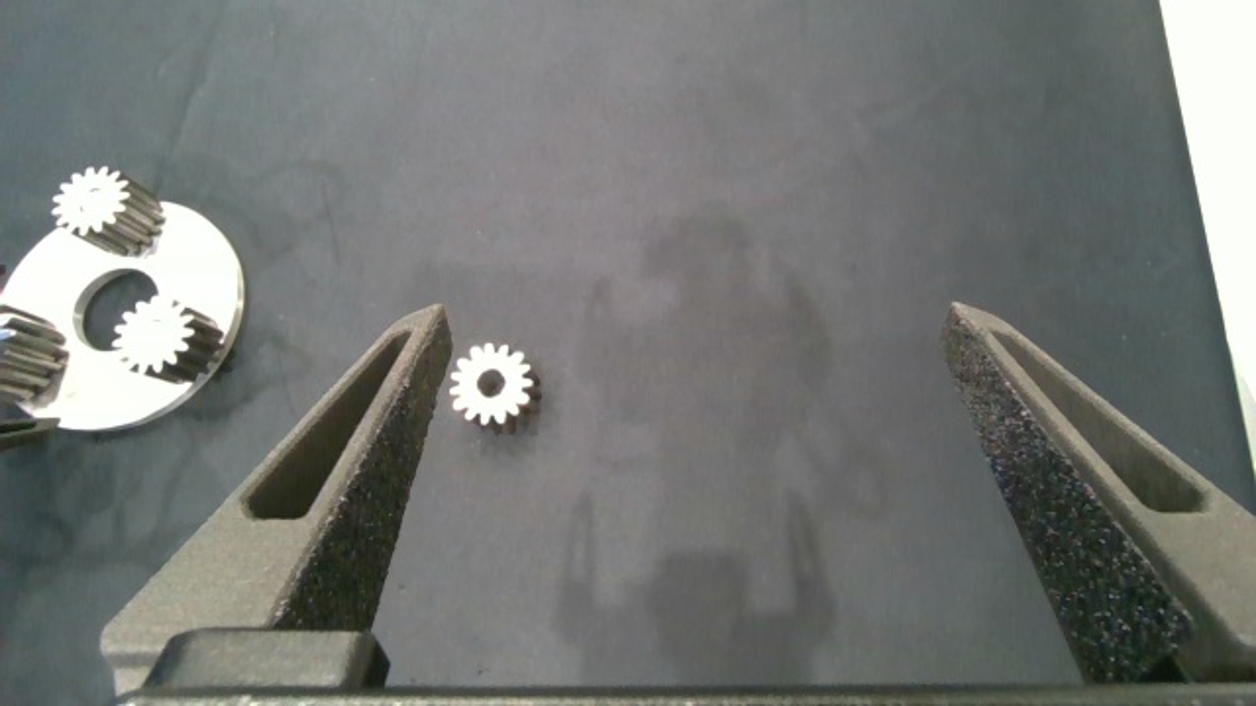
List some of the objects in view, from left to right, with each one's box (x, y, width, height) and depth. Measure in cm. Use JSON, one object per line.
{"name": "round silver metal plate", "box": [0, 202, 245, 227], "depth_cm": 36.8}
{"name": "small silver gear", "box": [0, 304, 67, 98], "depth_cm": 33.6}
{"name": "small silver gear", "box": [51, 167, 114, 88], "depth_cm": 34.9}
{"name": "small silver gear", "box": [114, 294, 110, 88], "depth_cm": 32.9}
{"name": "small silver gear", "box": [451, 343, 89, 90], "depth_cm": 33.5}

